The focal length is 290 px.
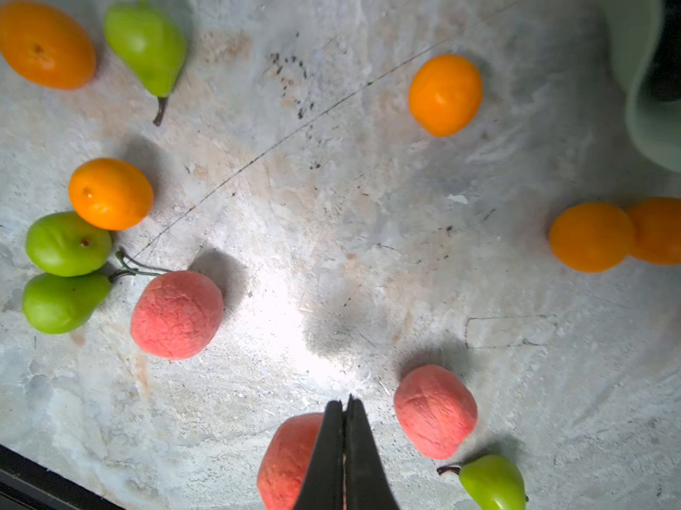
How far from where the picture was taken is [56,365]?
0.589ft

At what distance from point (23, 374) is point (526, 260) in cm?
31.1

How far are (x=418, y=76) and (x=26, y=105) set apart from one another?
199 mm

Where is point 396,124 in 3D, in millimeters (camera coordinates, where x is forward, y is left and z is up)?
(149, -30, 64)

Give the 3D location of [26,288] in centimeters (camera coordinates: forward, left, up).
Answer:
(14.3, 15.4, -1.5)

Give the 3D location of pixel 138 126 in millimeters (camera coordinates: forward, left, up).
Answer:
(151, 106, 63)

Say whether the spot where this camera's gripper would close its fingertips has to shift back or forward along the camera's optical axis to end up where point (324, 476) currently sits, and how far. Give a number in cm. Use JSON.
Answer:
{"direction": "back", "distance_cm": 3.1}

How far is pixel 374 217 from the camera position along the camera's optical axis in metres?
0.16

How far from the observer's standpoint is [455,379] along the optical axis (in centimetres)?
15.7

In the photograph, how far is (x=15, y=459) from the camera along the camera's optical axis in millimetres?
194

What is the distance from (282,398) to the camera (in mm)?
183

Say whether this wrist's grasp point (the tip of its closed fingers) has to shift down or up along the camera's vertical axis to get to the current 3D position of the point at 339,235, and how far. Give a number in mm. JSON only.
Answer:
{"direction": "up", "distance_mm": 60}

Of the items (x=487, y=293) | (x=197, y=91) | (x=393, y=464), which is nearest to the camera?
(x=197, y=91)

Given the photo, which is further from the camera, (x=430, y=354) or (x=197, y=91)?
(x=430, y=354)

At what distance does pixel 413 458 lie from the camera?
192mm

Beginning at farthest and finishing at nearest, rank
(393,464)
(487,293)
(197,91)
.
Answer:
(393,464)
(487,293)
(197,91)

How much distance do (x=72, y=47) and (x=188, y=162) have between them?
60mm

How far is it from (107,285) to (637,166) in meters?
0.30

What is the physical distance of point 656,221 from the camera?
0.447ft

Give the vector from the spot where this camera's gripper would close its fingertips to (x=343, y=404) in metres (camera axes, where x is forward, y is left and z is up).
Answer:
(0.088, -0.002, -0.040)

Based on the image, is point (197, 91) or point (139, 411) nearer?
point (197, 91)

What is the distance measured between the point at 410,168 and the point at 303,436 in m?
0.13

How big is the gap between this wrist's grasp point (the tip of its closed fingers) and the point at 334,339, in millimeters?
80

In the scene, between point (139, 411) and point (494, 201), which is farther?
point (139, 411)

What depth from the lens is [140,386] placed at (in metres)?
0.18

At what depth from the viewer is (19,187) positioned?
15.8cm

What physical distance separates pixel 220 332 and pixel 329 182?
10.7 cm
